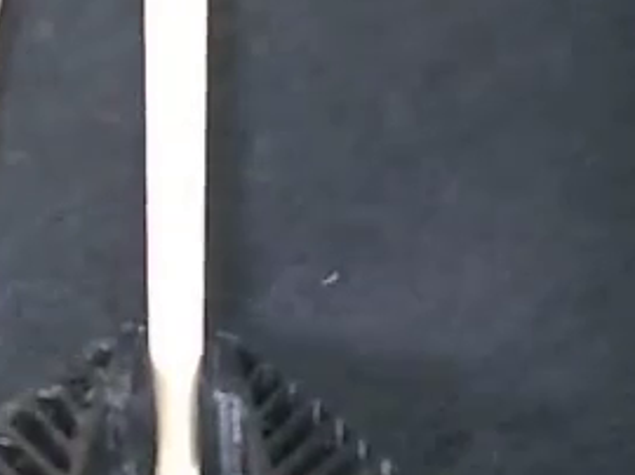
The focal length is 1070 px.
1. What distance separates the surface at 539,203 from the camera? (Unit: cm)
12.4 cm
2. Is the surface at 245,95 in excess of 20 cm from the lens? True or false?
False
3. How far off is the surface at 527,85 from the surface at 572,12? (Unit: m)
0.009 m
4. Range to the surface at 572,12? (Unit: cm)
11.5 cm
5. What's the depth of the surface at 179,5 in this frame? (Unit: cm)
11.2 cm
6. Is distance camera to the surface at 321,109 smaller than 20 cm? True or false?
True
